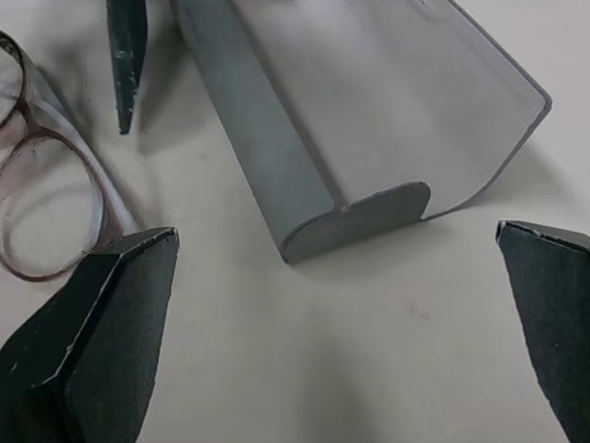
### Determine the additional camera distance of the spot at pixel (65, 164) over the spot at pixel (524, 227). Answer in cm. Roughly is fine. Leave out the unit.
9

### The spot at pixel (218, 256) — depth (cm)? Roughly is fine. Leave out the unit.
18

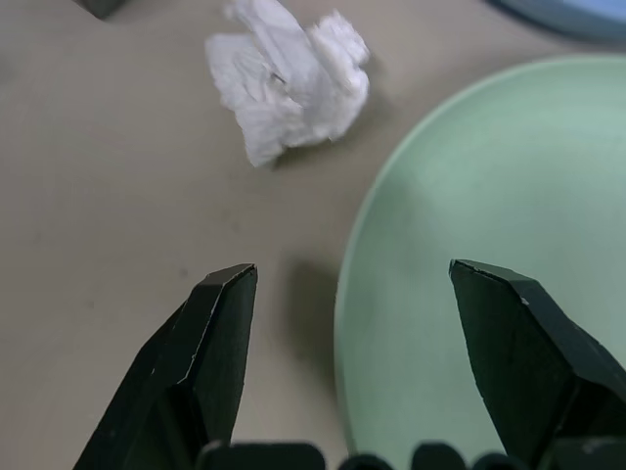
### The spot at pixel (208, 173) — depth (cm)? Roughly is fine. Leave out the unit.
14

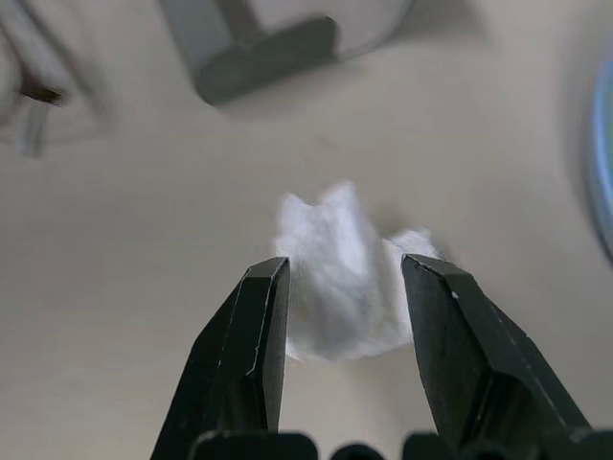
### The spot at pixel (163, 437) — depth (cm)? Roughly is fine. Leave out the unit.
5

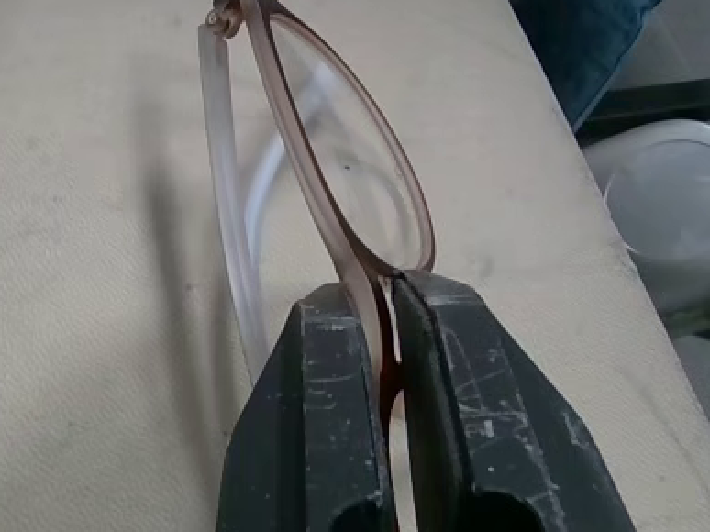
### The spot at pixel (250, 468) — depth (cm)? Roughly is fine. Leave out the unit.
7

